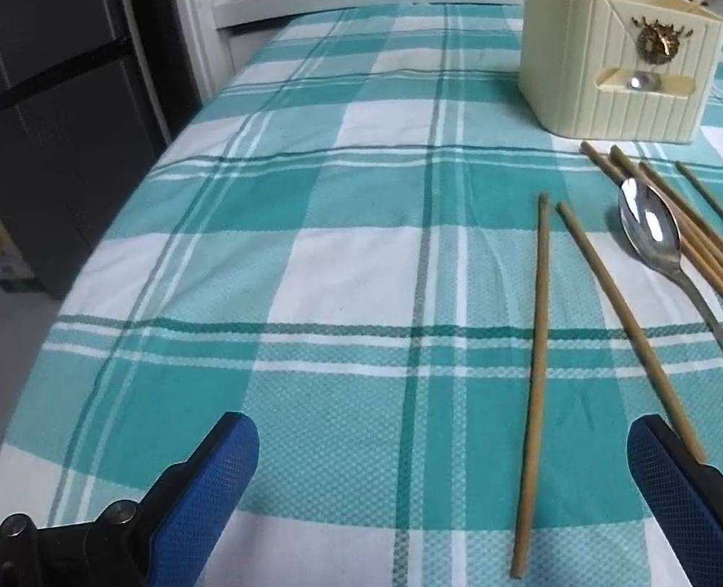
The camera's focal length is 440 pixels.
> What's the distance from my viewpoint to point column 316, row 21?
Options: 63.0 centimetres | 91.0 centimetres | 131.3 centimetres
63.0 centimetres
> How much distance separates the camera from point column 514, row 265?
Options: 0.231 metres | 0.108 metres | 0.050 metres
0.231 metres
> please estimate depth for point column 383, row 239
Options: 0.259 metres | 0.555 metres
0.259 metres
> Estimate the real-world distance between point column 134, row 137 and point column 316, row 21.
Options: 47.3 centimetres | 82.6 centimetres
47.3 centimetres
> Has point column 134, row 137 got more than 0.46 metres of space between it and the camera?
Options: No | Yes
Yes
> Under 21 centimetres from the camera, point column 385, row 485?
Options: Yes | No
Yes
